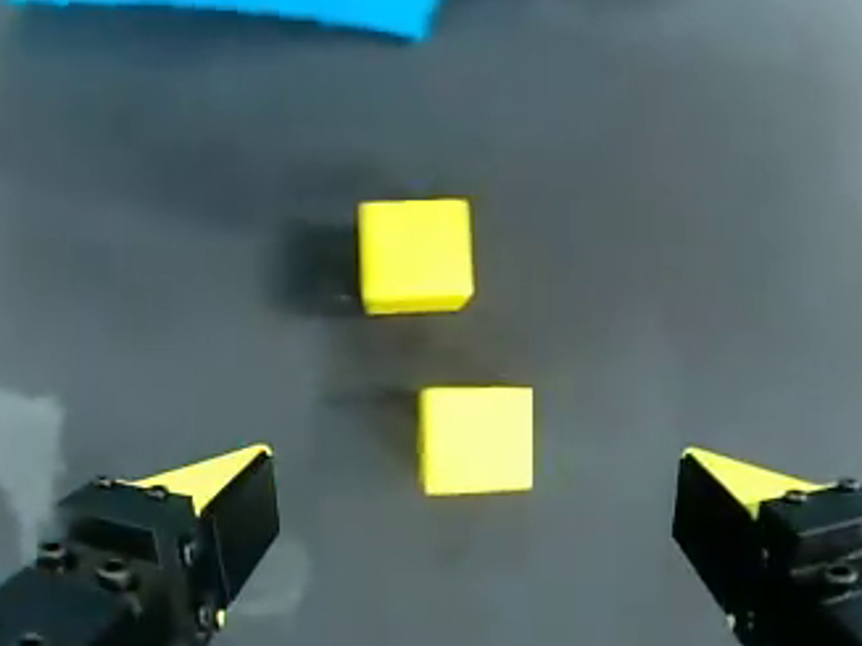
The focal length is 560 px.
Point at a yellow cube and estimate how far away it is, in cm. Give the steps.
Position in the image: (475, 428)
Edge pixels: (420, 441), (531, 441)
Apparent span = 531 - 420 = 111 px
Real span: about 3.2 cm
Distance from the camera = focal length * real span / apparent span = 560 * 3.2 / 111 = 16.1 cm
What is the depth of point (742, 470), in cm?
9.8
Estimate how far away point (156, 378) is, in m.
0.168
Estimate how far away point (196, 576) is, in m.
0.072
